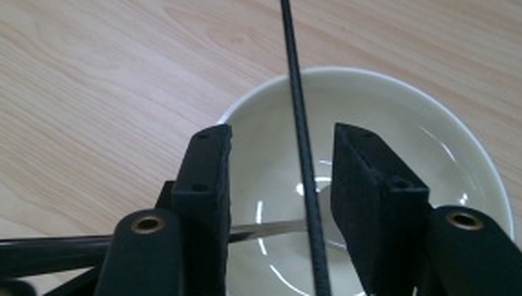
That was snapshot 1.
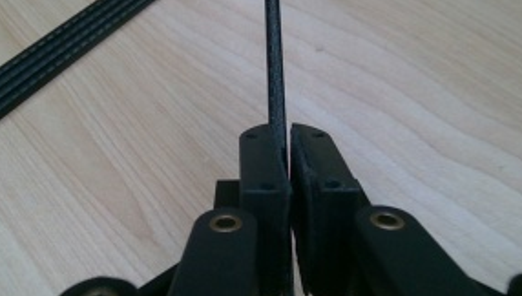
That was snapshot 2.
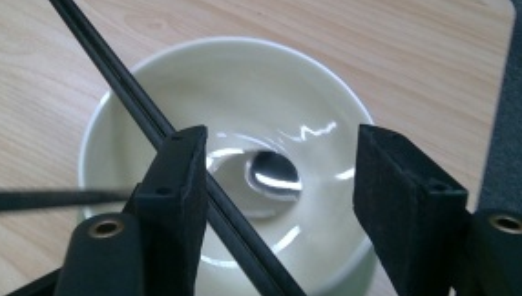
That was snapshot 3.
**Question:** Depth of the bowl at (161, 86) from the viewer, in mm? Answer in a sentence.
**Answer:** Looking through the camera, the bowl at (161, 86) is about 181 mm away.

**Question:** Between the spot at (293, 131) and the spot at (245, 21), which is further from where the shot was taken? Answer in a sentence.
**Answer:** Of the spot at (245, 21) and the spot at (293, 131), the camera is farther from the spot at (245, 21).

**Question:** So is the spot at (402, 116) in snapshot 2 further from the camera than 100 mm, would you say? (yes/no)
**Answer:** Yes.

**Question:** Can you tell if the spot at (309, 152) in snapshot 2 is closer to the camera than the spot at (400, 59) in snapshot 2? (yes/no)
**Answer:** Yes.

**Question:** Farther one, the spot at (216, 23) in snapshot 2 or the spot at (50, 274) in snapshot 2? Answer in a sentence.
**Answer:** Comparing the spot at (50, 274) in snapshot 2 and the spot at (216, 23) in snapshot 2, the more distant object is the spot at (216, 23) in snapshot 2.

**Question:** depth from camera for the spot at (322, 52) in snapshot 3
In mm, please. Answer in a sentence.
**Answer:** From where the picture was taken, the spot at (322, 52) in snapshot 3 is about 281 mm away.

